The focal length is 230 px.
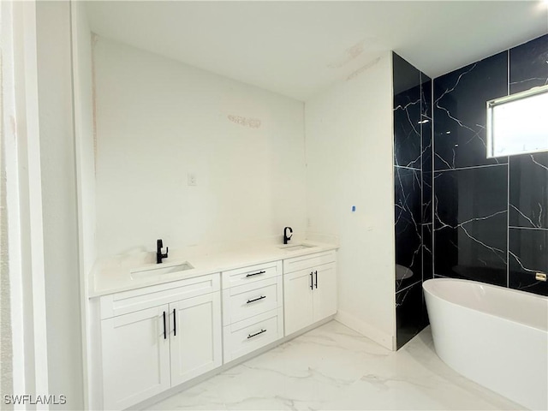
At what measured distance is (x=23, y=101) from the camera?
0.37 m

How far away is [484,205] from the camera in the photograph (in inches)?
84.7

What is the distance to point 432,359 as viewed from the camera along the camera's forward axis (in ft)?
6.27

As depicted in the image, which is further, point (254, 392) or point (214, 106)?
point (214, 106)

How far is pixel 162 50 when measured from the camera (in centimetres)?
193

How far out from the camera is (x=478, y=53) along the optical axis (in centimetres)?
204

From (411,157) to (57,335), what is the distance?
2831mm

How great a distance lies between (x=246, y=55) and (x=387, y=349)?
293cm

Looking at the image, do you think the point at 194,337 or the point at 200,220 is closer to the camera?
the point at 194,337

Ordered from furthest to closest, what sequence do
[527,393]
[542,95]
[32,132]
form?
[542,95] > [527,393] > [32,132]

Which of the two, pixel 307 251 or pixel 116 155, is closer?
pixel 116 155

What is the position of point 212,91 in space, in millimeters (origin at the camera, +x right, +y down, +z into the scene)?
(-617, -1152, 2273)

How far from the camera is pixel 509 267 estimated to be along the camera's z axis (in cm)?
200

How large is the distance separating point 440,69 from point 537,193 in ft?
4.74

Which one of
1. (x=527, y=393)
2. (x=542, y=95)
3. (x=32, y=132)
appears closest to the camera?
(x=32, y=132)

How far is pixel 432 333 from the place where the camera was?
198 cm

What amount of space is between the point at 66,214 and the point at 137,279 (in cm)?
60

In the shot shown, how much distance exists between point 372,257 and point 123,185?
2295 millimetres

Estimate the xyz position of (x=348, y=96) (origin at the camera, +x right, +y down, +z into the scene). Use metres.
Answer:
(0.78, -1.15, 2.38)

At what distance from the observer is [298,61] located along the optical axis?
6.90ft

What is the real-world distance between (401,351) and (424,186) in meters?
1.62

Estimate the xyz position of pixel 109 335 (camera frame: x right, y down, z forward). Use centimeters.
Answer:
(-97, 76, 133)

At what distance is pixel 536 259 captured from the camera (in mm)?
1869
